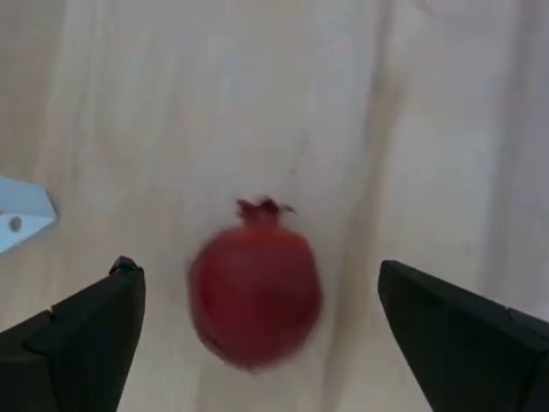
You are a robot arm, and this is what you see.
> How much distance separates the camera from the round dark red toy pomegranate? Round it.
4 inches
